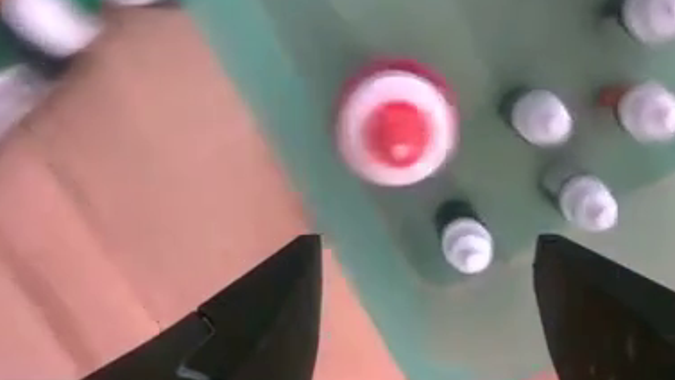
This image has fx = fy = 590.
- Would the centre of the photo get closer to the small white-capped bottle @ column 538, row 110 if the small white-capped bottle @ column 538, row 110 were nudged slightly rightward?
[A] yes
[B] no
- B
- Would cropping away the left half of the photo leave the small white-capped bottle @ column 538, row 110 in it?
[A] yes
[B] no
- A
